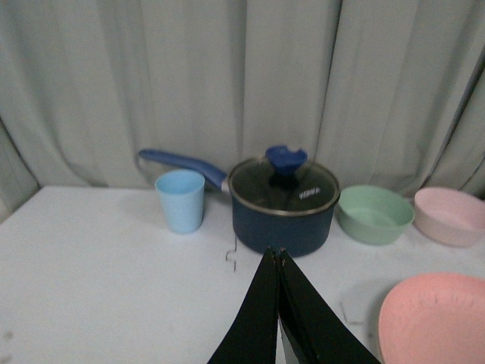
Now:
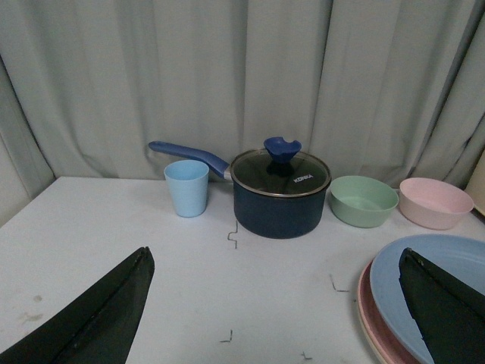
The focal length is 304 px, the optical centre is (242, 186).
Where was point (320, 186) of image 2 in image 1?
[328, 202]
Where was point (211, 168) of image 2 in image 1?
[207, 180]
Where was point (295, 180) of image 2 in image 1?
[300, 195]
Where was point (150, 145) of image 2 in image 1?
[141, 153]
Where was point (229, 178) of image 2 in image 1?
[227, 191]
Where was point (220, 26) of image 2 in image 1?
[216, 21]
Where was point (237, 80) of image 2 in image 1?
[236, 82]
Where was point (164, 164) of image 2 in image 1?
[156, 172]
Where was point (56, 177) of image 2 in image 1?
[40, 186]
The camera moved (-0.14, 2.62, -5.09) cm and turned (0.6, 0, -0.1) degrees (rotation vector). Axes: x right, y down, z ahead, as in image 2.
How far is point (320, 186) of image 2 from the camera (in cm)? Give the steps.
In image 1: (328, 202)
Lens distortion: small
Without the rotation = (328, 202) rotated by (-0.6, 0, 0.1) degrees = (328, 205)
Shift in y = 205 - 186 = 19 px
Pixels from centre = 205 - 186 = 19 px
Depth = (focal length * move down - pixels from centre * move ahead) / shift = (304 * 2.62 - 19 * (-5.09)) / 19 = (796.48 - (-96.71)) / 19 = 893.19 / 19 = 47.0 cm
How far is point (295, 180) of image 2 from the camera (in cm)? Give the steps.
In image 1: (300, 195)
Lens distortion: small
Without the rotation = (300, 195) rotated by (-0.6, 0, 0.1) degrees = (300, 198)
Shift in y = 198 - 180 = 18 px
Pixels from centre = 198 - 186 = 12 px
Depth = (focal length * move down - pixels from centre * move ahead) / shift = (304 * 2.62 - 12 * (-5.09)) / 18 = (796.48 - (-61.08)) / 18 = 857.56 / 18 = 47.6 cm
